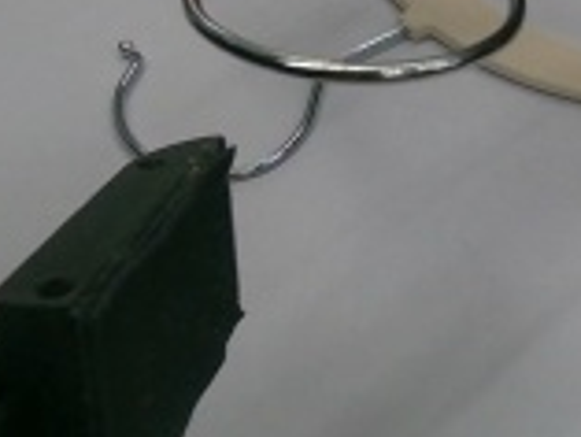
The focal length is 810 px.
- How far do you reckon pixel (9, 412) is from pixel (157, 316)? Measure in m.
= 0.014
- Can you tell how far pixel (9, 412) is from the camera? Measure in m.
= 0.071
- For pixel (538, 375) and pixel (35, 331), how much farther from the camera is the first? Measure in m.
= 0.089
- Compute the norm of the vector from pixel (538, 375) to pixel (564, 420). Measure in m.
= 0.010
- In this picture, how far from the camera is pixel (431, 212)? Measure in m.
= 0.180
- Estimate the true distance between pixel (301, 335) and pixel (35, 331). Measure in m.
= 0.100
